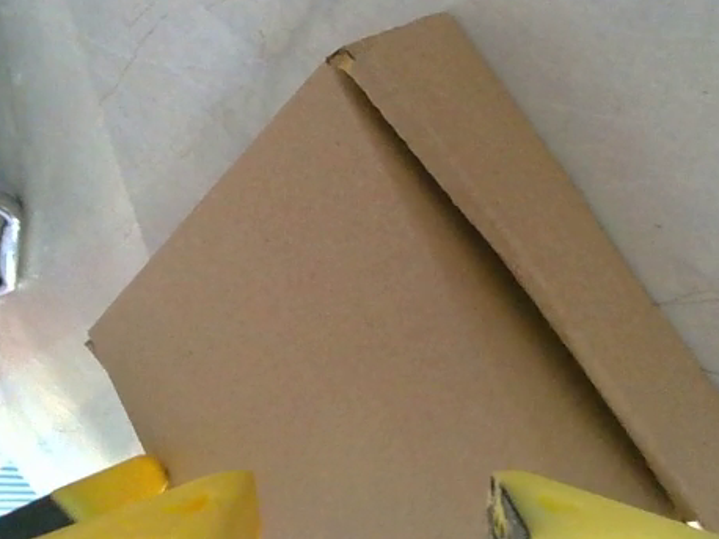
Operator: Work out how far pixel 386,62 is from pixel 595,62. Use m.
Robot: 0.048 metres
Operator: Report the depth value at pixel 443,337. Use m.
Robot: 0.127 metres
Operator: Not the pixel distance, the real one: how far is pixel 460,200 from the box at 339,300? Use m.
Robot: 0.039 metres
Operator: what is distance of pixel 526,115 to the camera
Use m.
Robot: 0.148 metres
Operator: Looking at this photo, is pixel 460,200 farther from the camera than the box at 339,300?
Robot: No
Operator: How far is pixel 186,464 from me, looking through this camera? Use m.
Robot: 0.236 metres
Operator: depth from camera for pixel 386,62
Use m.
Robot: 0.118 metres
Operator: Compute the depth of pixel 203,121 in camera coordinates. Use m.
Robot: 0.214 metres
